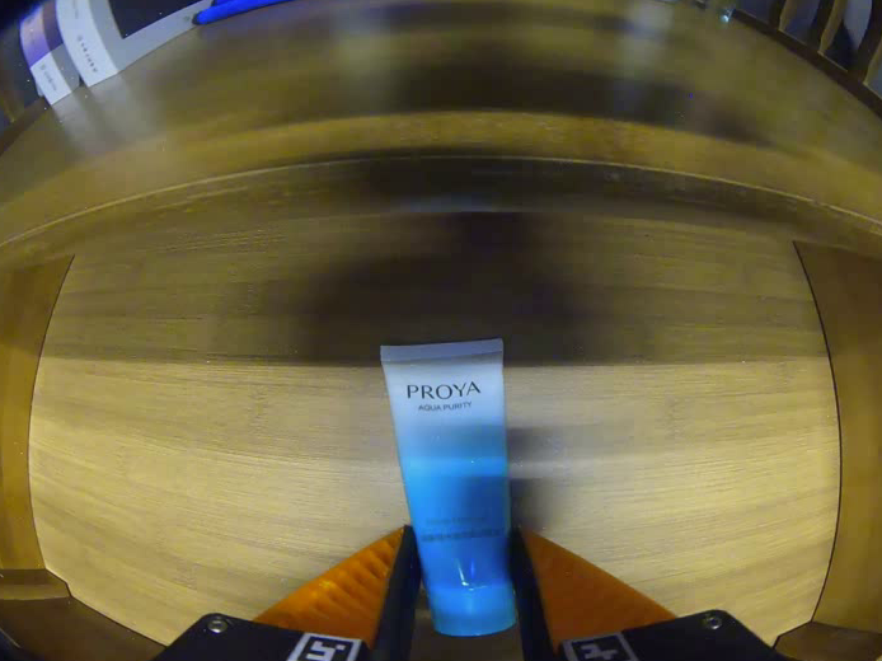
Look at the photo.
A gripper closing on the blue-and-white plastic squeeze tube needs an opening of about 3.0 cm.
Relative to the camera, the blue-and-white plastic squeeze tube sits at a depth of 11.5 cm.
